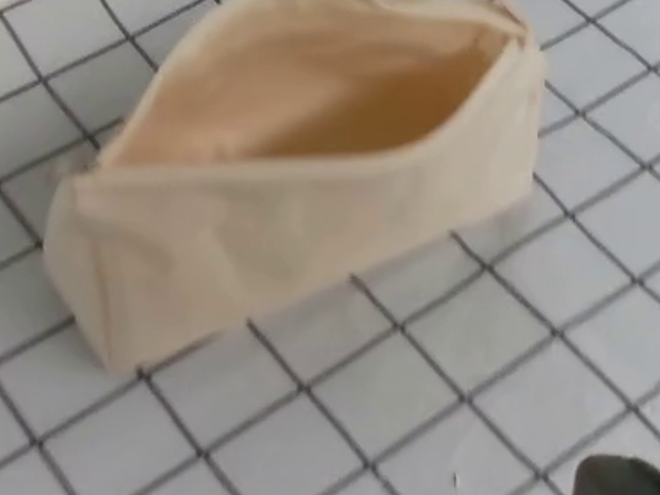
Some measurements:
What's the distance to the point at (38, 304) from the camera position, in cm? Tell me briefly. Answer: 48.0 cm or so.
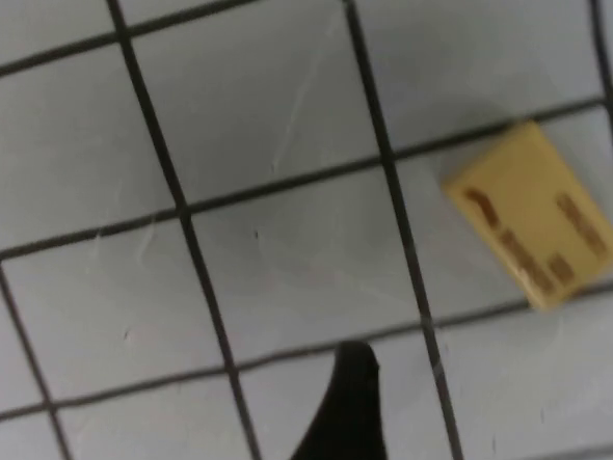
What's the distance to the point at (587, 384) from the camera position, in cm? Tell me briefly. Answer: 21.3 cm or so.
